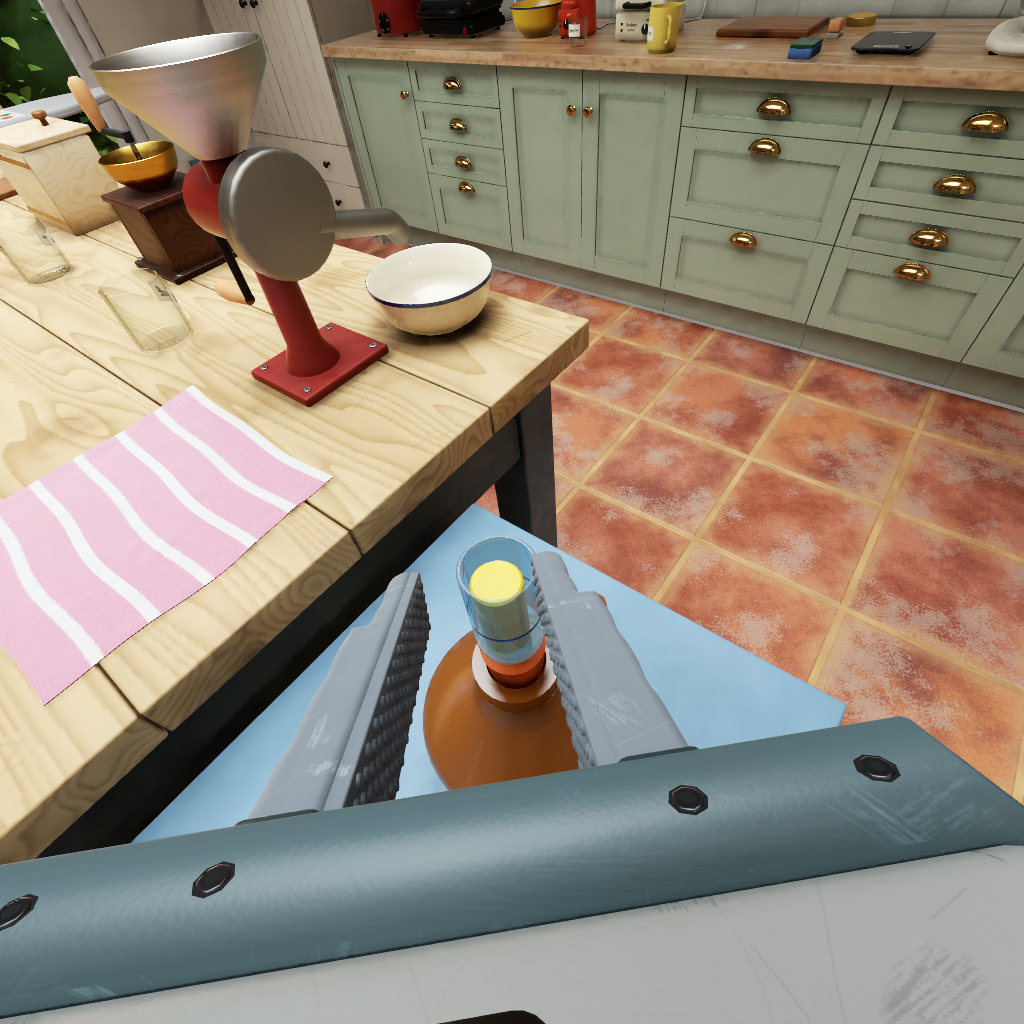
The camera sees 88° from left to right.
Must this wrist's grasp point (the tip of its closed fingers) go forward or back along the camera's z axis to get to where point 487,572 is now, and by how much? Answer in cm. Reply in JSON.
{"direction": "forward", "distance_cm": 3.1}

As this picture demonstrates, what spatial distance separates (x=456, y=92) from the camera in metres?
2.24

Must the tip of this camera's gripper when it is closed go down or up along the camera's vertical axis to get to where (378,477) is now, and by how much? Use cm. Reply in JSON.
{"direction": "up", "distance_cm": 6.7}

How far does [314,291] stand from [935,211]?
70.31 inches

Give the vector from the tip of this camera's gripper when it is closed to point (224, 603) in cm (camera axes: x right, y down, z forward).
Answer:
(-24.5, 5.1, 26.8)

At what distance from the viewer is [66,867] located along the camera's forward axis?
69 mm

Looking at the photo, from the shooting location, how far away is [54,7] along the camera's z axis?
2543 millimetres

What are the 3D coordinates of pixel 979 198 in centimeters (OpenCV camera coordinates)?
(130.9, -87.8, 147.9)

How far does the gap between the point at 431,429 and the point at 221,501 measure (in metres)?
0.23

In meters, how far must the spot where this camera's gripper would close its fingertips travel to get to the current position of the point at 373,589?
0.50

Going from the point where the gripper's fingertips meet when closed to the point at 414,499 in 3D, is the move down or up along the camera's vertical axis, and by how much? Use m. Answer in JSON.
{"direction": "up", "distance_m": 0.044}

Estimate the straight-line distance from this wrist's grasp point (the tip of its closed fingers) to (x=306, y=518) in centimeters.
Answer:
38.0

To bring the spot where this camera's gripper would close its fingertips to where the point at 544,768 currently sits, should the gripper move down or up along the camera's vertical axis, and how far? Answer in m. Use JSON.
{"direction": "down", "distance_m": 0.116}

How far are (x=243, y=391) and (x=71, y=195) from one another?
2.723ft

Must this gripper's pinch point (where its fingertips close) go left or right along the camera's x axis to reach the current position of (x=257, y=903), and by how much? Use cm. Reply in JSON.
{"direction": "left", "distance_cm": 1.6}

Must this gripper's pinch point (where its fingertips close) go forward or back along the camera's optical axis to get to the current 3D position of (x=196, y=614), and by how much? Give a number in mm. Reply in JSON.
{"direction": "forward", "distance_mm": 263}

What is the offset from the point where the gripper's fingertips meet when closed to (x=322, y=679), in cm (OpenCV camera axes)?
(-18.0, 13.9, 33.0)

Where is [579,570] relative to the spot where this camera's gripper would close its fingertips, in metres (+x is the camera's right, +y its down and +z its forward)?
(0.088, 0.035, 0.387)

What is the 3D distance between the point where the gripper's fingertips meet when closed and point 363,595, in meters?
0.49

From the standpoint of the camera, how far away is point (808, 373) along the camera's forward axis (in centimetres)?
202.7
